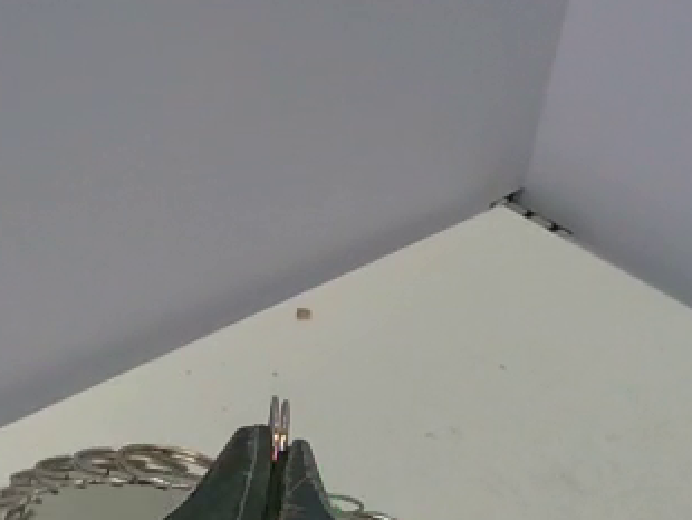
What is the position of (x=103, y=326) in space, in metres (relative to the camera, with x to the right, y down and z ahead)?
(-0.160, 0.044, 0.570)

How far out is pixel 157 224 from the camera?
56.2 cm

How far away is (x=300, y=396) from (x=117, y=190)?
17.6 centimetres

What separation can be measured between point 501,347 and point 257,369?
17.8 cm

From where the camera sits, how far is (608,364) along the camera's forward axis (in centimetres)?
63.3

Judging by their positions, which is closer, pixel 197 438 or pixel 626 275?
pixel 197 438

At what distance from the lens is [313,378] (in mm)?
593

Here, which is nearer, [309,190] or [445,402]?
[445,402]

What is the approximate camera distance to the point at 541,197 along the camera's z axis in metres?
0.853

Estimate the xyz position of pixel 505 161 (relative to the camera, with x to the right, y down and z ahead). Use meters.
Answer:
(0.143, -0.087, 0.814)

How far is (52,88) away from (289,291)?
0.268 meters

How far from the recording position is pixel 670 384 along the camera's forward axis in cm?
62.0

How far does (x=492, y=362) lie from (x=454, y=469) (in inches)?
4.39

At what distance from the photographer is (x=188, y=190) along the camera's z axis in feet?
1.864

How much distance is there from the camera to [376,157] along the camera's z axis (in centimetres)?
68.4

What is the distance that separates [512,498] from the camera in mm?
520

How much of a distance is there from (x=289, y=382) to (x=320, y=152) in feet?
0.550

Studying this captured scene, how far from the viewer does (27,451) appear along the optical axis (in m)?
0.514

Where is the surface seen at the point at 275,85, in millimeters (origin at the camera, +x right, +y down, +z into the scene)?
(-46, -111, 580)

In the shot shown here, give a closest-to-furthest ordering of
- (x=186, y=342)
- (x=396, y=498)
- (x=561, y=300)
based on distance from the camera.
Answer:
(x=396, y=498) < (x=186, y=342) < (x=561, y=300)

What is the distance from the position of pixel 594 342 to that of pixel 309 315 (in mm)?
212

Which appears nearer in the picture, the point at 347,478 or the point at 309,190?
the point at 347,478

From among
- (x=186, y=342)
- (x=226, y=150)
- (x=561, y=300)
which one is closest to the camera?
(x=226, y=150)
